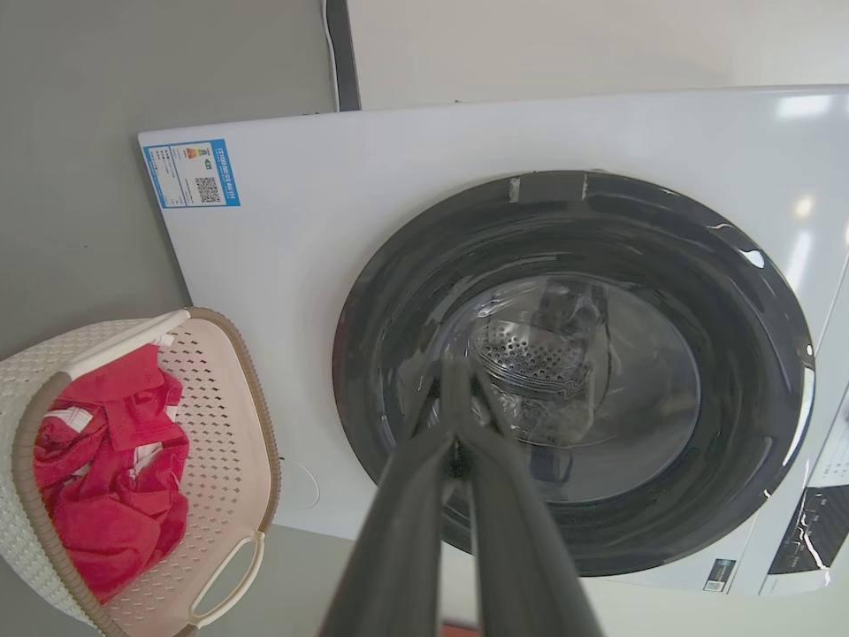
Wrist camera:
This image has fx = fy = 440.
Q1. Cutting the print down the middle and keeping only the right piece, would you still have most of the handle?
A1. no

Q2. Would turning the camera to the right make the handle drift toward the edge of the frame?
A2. yes

